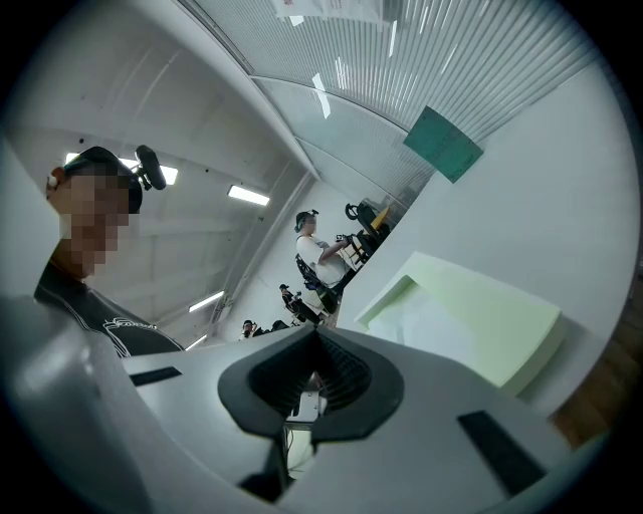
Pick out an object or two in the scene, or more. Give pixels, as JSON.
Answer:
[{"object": "folder", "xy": [483, 307]}]

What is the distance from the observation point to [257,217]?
421.3cm

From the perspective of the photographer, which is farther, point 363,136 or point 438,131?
point 363,136

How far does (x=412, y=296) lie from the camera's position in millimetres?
312

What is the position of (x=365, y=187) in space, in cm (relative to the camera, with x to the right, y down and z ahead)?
(72.2, -104.6, 223.9)

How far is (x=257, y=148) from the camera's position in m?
2.97

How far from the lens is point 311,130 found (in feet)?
4.70

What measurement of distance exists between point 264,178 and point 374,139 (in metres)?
3.66

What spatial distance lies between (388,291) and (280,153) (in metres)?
4.42

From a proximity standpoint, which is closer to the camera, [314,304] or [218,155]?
[218,155]

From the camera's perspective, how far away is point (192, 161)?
199.4 cm

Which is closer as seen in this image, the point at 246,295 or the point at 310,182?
the point at 310,182

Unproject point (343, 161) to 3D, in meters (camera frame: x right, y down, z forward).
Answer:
(0.309, -1.212, 1.806)

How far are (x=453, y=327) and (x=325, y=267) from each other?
1.62 m

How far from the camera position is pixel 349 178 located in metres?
2.35

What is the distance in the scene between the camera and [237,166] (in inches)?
114.21

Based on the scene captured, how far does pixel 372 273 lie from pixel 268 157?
4.02m

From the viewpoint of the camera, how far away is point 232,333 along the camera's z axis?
18.772 feet
